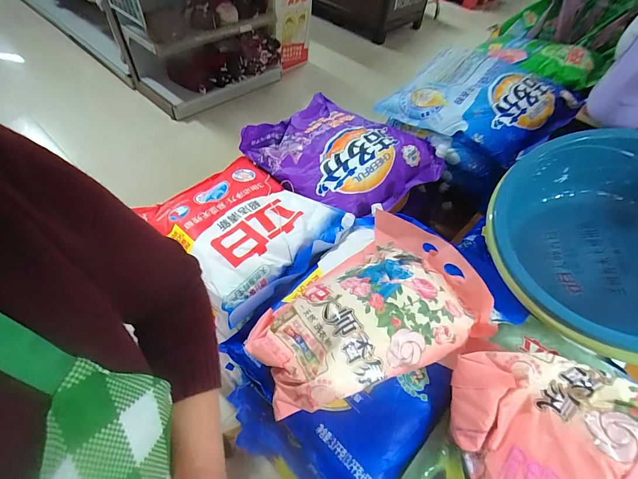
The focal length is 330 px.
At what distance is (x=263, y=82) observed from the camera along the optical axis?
2354 millimetres

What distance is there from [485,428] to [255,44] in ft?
7.716

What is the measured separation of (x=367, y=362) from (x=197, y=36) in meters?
1.945

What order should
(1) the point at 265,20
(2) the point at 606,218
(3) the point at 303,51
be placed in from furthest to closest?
(3) the point at 303,51
(1) the point at 265,20
(2) the point at 606,218

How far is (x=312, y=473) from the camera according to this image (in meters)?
0.629

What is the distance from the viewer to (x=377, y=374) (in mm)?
422

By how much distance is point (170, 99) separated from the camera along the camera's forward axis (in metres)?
2.091

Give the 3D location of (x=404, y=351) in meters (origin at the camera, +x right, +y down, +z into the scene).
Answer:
(0.112, 0.148, 0.428)

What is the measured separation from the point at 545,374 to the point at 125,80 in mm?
2794

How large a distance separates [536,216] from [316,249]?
47.1 centimetres

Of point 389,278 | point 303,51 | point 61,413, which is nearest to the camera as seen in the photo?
point 61,413

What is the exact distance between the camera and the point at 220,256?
0.661 metres

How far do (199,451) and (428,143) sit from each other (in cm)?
82.4

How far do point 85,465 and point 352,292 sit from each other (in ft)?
1.119

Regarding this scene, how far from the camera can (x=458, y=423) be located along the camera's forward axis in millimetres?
440

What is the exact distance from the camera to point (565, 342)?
1.836ft

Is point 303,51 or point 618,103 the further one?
point 303,51

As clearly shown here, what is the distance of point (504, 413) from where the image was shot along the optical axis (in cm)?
41.0

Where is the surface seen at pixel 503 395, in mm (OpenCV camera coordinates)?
(229, 193, 404)

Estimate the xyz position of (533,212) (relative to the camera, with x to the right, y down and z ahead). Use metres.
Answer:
(0.453, -0.057, 0.691)

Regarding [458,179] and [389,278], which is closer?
[389,278]

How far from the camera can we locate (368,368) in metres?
0.418

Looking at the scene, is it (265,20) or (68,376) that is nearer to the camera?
(68,376)
